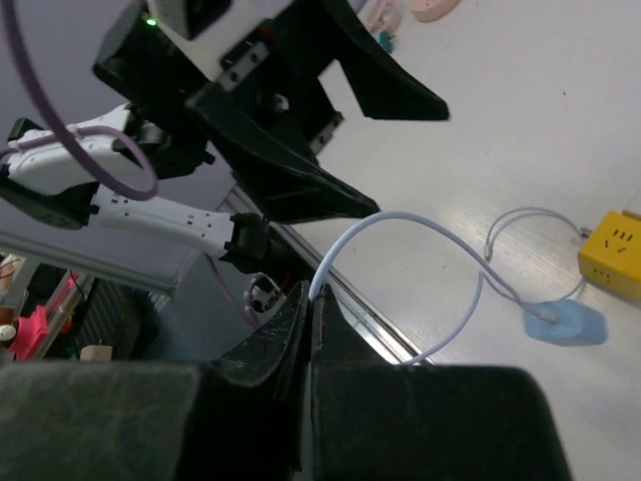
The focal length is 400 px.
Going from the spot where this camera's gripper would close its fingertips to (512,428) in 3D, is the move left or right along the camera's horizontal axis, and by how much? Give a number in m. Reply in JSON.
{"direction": "right", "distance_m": 0.019}

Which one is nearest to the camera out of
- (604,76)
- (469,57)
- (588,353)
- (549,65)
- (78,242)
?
(588,353)

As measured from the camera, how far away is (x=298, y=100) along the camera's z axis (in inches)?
11.34

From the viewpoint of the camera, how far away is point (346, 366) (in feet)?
0.110

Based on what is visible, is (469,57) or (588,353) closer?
(588,353)

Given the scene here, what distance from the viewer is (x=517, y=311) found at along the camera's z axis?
47.4cm

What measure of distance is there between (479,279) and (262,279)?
401mm

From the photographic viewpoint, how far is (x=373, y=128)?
72.9 cm

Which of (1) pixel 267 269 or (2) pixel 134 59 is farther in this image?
(1) pixel 267 269

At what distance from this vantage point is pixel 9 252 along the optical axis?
2.347 feet

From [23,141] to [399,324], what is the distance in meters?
0.516

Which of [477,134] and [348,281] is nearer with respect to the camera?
[477,134]

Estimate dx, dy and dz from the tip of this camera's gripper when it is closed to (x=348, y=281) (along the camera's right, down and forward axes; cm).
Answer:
(3.7, 5.1, 49.9)

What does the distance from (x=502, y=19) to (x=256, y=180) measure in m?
0.600

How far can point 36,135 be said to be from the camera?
44.0cm

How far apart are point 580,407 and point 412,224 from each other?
1.024 feet

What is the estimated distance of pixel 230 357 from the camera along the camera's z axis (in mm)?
80

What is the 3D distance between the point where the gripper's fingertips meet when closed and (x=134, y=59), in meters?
0.223

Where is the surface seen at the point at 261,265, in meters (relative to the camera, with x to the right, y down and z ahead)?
(-0.114, 0.045, 0.674)

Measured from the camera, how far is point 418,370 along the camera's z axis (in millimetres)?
33

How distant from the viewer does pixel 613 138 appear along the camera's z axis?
472 mm

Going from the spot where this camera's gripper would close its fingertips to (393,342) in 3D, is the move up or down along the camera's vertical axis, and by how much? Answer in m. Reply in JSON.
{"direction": "down", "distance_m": 0.129}

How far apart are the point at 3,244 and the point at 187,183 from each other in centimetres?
34.9

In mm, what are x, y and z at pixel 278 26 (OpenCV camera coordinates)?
(-32, -136, 251)

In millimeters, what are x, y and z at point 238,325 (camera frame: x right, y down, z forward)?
(-176, 170, 772)

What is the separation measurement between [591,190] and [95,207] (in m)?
0.626

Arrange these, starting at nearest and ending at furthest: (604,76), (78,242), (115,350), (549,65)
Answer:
(604,76) < (549,65) < (78,242) < (115,350)
